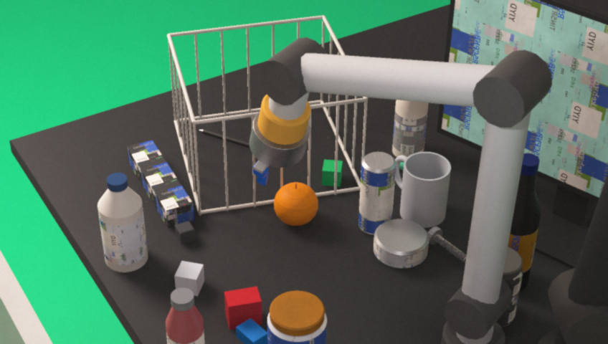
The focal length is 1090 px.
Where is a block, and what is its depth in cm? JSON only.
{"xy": [190, 276], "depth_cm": 161.5}
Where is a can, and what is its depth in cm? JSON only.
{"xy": [401, 244], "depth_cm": 167.5}
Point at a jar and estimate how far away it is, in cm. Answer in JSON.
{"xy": [297, 319], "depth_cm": 140.4}
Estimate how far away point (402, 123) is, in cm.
185.6
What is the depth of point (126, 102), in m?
3.438
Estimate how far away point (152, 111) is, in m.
2.008
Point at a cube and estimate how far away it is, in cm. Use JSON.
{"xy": [330, 173], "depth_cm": 182.4}
